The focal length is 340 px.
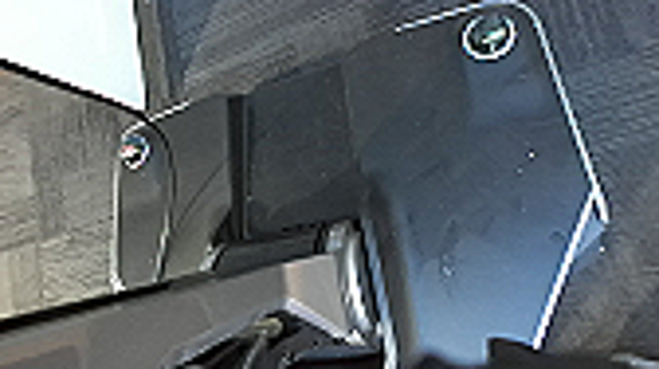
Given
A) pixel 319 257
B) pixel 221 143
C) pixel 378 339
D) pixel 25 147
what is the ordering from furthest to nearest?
pixel 25 147 → pixel 221 143 → pixel 378 339 → pixel 319 257

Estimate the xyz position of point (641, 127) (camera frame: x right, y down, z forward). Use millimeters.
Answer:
(535, -100, 565)

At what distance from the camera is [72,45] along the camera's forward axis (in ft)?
2.256

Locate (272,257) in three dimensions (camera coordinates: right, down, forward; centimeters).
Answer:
(-4.8, 7.1, 34.8)

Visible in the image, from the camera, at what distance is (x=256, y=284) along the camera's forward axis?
221 mm

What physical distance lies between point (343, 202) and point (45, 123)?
108.9 cm

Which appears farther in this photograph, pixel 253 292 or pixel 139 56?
pixel 139 56

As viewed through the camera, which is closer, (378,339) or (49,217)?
(378,339)

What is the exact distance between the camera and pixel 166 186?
1.735 ft

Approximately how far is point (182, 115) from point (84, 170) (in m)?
0.629

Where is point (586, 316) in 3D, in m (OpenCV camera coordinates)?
(0.446, 0.215, 0.570)

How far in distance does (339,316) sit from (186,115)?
406mm

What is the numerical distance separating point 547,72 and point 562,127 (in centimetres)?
6.3

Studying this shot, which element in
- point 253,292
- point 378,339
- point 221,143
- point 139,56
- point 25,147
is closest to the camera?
point 253,292

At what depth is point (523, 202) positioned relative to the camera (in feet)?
1.142

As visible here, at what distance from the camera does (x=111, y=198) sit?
0.937 m

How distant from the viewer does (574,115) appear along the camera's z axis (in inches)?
23.48

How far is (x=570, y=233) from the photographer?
0.328 metres

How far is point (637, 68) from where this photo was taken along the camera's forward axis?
57.1 cm

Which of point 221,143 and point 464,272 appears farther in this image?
point 221,143

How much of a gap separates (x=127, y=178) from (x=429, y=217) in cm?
47.6

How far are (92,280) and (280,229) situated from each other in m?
0.773

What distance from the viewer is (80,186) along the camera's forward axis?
0.980m
